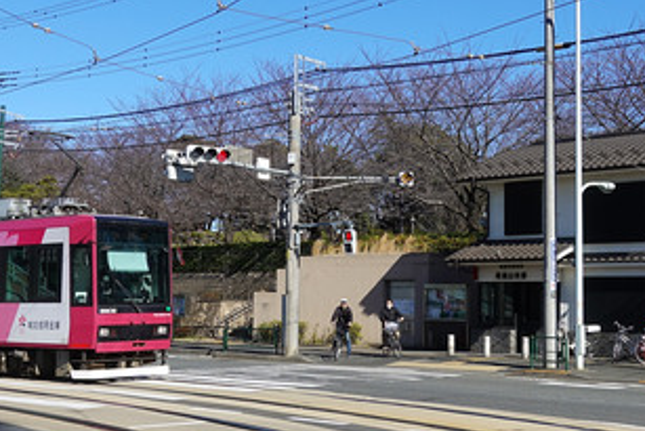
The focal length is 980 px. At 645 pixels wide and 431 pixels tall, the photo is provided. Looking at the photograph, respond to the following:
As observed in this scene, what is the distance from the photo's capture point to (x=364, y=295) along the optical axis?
37320mm

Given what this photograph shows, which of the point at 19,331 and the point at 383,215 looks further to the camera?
the point at 383,215

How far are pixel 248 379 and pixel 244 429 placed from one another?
9888 mm

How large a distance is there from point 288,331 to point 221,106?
21.8 metres

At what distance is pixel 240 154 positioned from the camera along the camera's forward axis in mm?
32010

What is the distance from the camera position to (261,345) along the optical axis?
124 ft

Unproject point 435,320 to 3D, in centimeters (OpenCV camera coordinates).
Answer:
(406, 373, 3478)

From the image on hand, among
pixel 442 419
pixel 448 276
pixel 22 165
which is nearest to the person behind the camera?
pixel 442 419

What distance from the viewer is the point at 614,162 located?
30204 mm

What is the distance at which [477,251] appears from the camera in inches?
1285

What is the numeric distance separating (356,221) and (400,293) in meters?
12.3

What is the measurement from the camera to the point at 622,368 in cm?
2628

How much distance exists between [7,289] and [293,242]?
1175 cm

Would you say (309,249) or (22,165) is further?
(22,165)

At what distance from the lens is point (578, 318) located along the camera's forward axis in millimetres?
25307

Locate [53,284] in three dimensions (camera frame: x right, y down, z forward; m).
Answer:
(-5.42, 1.39, 20.68)

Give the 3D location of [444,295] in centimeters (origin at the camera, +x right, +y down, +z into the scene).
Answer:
(434, 282, 3459)

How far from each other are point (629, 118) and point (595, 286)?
11756 millimetres

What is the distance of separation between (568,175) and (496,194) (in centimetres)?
300

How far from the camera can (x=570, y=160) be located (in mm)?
31671

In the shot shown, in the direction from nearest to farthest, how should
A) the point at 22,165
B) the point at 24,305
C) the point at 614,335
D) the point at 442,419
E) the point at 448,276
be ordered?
1. the point at 442,419
2. the point at 24,305
3. the point at 614,335
4. the point at 448,276
5. the point at 22,165

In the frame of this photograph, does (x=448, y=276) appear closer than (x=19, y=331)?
No

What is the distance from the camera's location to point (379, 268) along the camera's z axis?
3672cm
